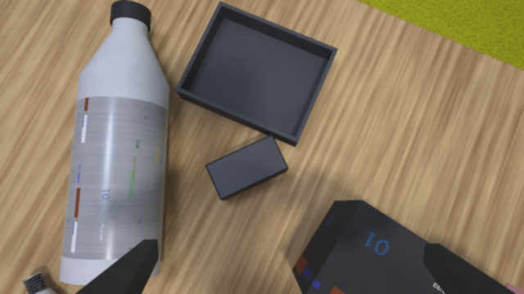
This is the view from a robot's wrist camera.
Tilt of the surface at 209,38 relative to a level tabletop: 86 degrees
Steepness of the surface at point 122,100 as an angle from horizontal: 19 degrees
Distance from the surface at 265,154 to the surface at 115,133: 4.1 in
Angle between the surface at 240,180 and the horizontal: 0 degrees
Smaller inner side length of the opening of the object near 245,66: 3.1 in
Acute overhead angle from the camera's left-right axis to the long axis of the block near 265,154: 25 degrees
